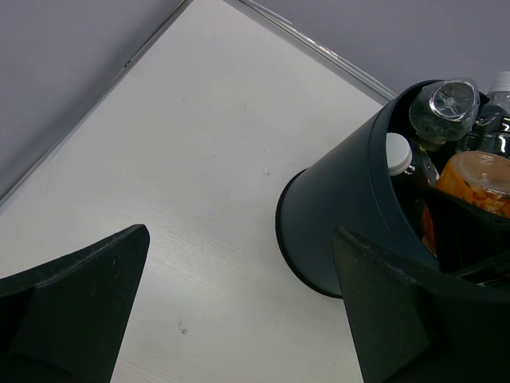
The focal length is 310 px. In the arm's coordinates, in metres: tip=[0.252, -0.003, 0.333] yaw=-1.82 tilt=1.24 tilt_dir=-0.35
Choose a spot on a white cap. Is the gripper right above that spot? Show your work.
White cap: pixel (399, 153)
Where the gripper would land: (181, 282)
Offset right in the picture ≈ 0.167 m
Offset up in the picture ≈ 0.100 m
Picture right, in the arm's axes = (cos(yaw), sin(yaw)) = (cos(-1.82), sin(-1.82)) = (-0.247, -0.969)
Picture up, in the arm's axes = (-sin(yaw), cos(yaw)) = (0.969, -0.247)
Move = offset right · picture right + offset up · picture up = 0.167 · (-0.247, -0.969) + 0.100 · (0.969, -0.247) = (0.056, -0.187) m
Target = tip + move = (0.252, -0.003) + (0.056, -0.187) = (0.308, -0.190) m
Distance to move = √(0.056² + (-0.187)²) = 0.195 m
Lined up (within 0.02 m)? 0.195 ≥ 0.02, so no
